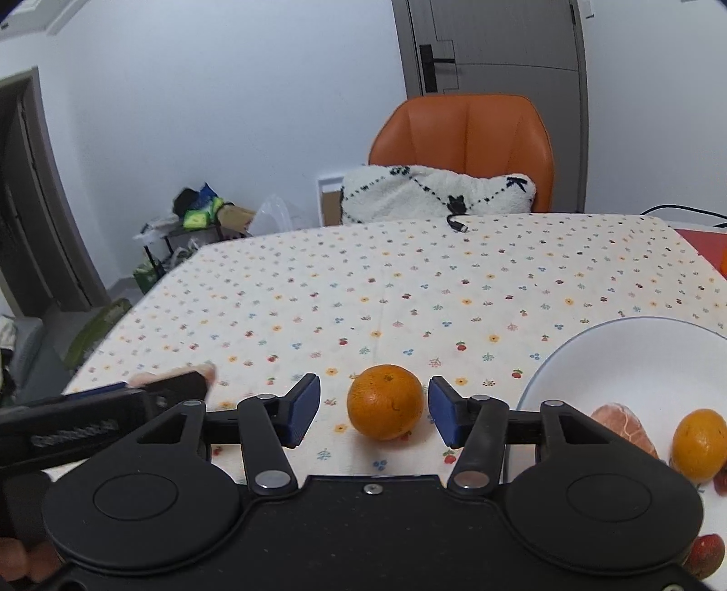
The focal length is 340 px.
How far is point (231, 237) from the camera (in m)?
1.753
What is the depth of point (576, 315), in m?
0.235
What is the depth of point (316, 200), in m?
1.672
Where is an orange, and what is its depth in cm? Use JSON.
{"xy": [385, 403], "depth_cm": 16.5}
